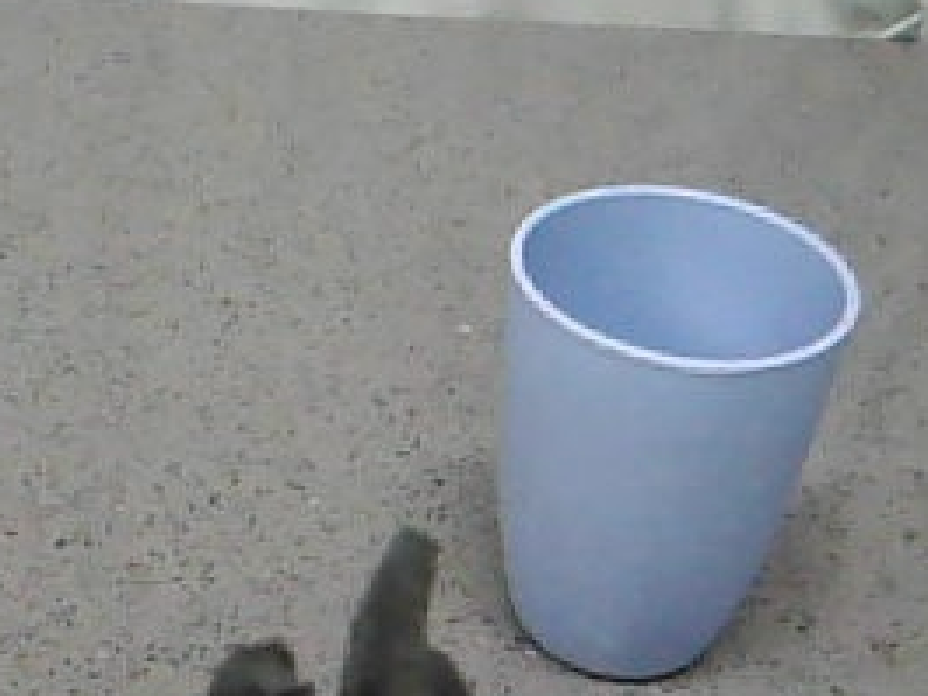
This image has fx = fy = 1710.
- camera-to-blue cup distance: 434 millimetres
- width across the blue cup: 69 millimetres
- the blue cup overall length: 119 millimetres
